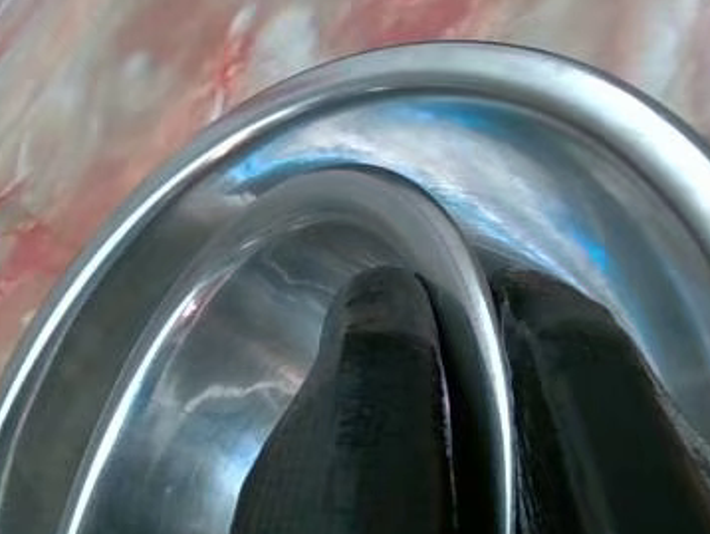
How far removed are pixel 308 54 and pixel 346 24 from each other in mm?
15

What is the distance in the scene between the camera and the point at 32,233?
32.2cm

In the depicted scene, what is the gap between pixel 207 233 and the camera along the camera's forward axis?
0.175 metres

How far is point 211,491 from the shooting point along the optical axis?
165mm

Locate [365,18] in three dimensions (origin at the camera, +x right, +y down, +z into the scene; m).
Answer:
(0.003, -0.075, 0.243)

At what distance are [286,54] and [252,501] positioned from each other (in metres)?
0.217

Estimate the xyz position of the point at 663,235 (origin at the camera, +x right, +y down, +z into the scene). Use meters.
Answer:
(0.045, -0.005, 0.117)

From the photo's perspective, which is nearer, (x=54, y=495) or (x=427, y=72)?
(x=427, y=72)

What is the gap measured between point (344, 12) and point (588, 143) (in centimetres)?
14.6

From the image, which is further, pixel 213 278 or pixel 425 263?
pixel 213 278

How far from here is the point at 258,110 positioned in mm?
168

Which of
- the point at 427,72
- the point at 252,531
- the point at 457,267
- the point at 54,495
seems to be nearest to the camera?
the point at 252,531

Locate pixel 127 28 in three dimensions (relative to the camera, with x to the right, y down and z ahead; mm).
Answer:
(-101, -105, 355)

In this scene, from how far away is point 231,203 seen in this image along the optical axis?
6.80 inches

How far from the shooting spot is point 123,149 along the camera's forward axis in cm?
30.4

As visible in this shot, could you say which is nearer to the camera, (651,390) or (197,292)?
(651,390)

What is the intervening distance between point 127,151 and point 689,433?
268mm

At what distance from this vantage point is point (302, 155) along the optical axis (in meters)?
0.163

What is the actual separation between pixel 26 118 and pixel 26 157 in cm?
3.2

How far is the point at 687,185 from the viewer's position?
0.115 metres

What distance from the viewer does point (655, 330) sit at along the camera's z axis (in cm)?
12.0

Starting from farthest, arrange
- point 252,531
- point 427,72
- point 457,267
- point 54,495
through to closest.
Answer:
point 54,495 → point 427,72 → point 457,267 → point 252,531

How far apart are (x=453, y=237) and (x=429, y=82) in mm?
61
